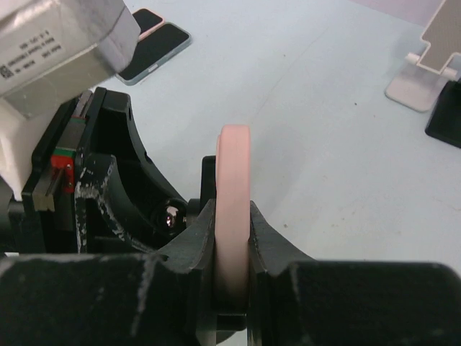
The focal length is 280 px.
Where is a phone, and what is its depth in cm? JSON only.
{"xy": [168, 40], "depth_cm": 50.7}
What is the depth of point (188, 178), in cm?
38.6
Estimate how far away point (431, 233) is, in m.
0.330
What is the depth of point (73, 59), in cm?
7.9
